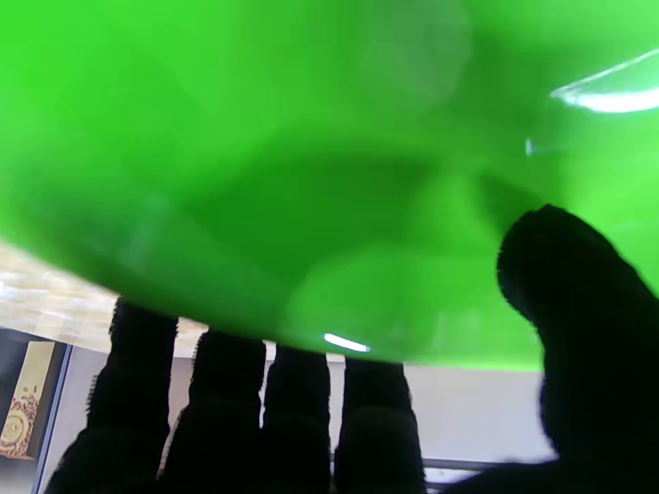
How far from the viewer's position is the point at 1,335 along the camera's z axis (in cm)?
51.7

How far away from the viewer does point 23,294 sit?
26.5 cm

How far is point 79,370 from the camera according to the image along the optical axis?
0.519 metres

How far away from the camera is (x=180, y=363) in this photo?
0.521 m

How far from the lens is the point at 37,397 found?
19.93 inches

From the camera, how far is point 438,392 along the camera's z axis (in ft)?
1.524

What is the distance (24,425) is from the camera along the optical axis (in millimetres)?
491
